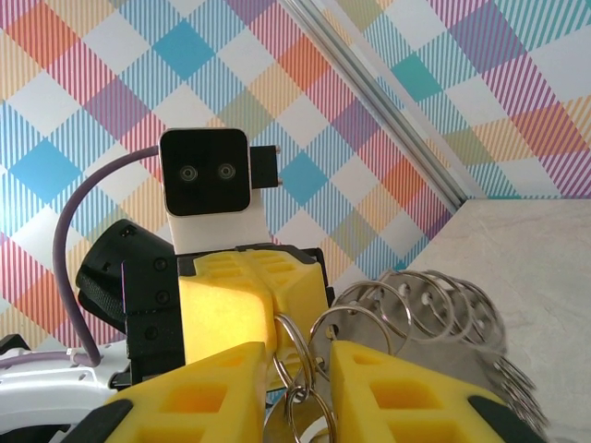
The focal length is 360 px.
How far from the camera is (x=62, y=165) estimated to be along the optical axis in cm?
67.3

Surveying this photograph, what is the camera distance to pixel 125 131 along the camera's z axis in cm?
69.6

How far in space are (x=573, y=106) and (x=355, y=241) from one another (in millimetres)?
458

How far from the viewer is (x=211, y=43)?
728 millimetres

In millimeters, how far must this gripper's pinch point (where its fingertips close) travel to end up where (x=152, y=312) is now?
95

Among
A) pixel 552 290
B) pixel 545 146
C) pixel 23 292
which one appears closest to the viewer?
pixel 552 290

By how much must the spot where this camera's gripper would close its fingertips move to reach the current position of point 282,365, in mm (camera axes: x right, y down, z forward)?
(-4, 5, 9)

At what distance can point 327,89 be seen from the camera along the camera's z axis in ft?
2.60

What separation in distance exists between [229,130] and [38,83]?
68.0cm

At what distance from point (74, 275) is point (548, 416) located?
76.0 cm

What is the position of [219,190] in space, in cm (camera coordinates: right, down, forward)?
(-3.6, -1.6, 18.0)

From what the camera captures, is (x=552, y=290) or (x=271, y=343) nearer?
(x=271, y=343)

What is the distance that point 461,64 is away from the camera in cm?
58.5

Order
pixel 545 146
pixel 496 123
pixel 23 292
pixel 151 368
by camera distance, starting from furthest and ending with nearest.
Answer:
pixel 23 292 → pixel 496 123 → pixel 545 146 → pixel 151 368

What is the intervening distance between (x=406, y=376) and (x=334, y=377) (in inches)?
0.74

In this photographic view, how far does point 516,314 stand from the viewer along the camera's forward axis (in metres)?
0.50

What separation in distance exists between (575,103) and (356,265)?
489mm

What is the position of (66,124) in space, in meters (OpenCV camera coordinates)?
(-0.420, -0.184, 0.671)

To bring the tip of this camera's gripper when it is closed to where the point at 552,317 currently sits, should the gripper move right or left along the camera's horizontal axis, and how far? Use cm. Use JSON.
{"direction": "right", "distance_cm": 33.3}

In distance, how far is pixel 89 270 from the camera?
0.745ft

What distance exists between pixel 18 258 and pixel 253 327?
75.0 cm

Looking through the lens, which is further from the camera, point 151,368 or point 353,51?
point 353,51

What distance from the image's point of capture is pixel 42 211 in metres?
0.67

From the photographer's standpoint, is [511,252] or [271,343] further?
[511,252]

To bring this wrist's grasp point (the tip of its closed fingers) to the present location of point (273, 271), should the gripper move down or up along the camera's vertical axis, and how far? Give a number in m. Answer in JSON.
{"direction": "up", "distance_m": 0.018}

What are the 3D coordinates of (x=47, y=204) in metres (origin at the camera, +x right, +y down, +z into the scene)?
(-0.454, -0.034, 0.670)

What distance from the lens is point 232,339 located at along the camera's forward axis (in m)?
0.10
